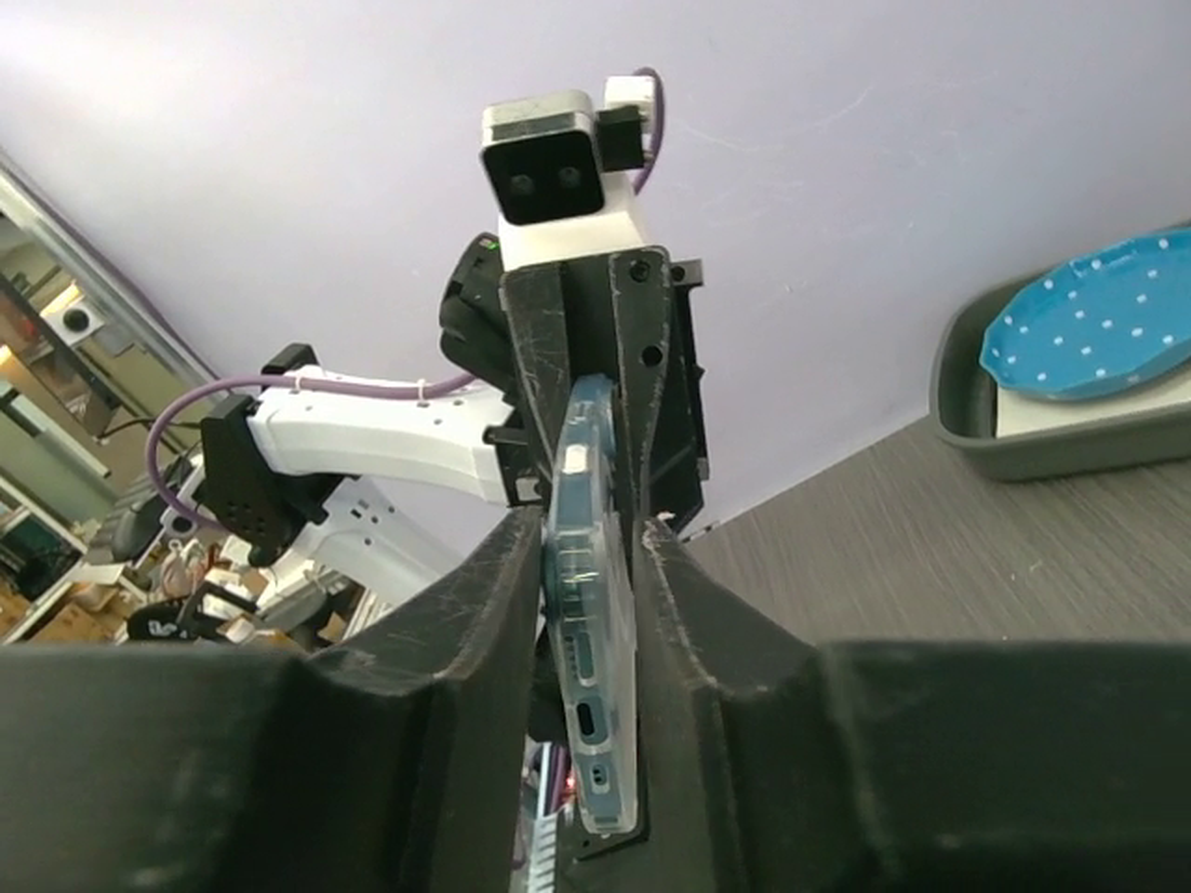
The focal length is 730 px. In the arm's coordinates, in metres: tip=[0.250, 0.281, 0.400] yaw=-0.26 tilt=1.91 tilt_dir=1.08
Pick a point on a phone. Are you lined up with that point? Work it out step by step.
Phone: at (596, 715)
Where the gripper would land if it went straight down: (584, 533)
Offset right in the picture ≈ -0.013 m
Offset up in the picture ≈ -0.022 m
Picture right, in the arm's axes = (cos(yaw), sin(yaw)) = (cos(-0.26), sin(-0.26)) = (0.966, -0.257)
Picture up, in the arm's axes = (-sin(yaw), cos(yaw)) = (0.257, 0.966)
Move = offset right × picture right + offset up × picture up = -0.013 × (0.966, -0.257) + (-0.022) × (0.257, 0.966) = (-0.018, -0.018) m
New position = tip + move = (0.250, 0.281) + (-0.018, -0.018) = (0.232, 0.263) m
Distance to move = √((-0.018)² + (-0.018)²) = 0.025 m
Lined up (within 0.02 m)? 0.025 ≥ 0.02, so no
